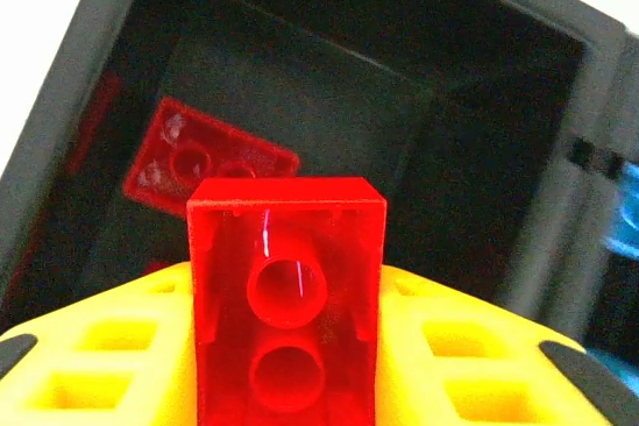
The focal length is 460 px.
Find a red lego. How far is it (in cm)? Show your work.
Pixel: (288, 249)
Edge pixels: (194, 304), (377, 304)
Size in pixels = 377 − 194 = 183 px
True size ≈ 3.1 cm
Depth = focal length × true size ÷ size in pixels = 460 × 3.1 ÷ 183 = 7.8 cm
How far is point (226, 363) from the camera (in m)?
0.079
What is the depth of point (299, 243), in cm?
7.7
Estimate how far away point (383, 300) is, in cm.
7.8
